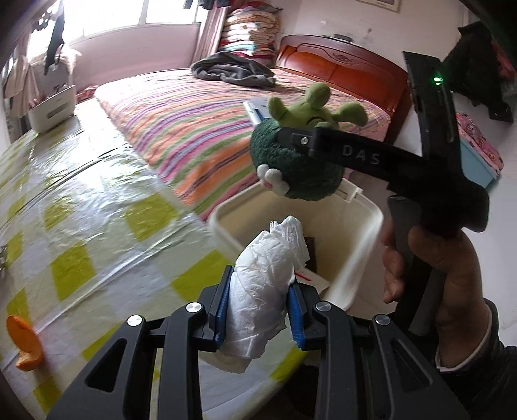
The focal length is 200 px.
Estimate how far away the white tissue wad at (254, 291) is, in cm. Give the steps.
True span ~ 2.9 cm
Opposite edges: (230, 283), (285, 303)
Span in the image = sqrt((285 - 230)**2 + (303 - 283)**2) = 59 px
Depth = focal length * true span / span in the image = 200 * 2.9 / 59 = 9.8 cm
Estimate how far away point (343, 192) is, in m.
0.306
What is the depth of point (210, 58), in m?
0.745
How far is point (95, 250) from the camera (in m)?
0.150
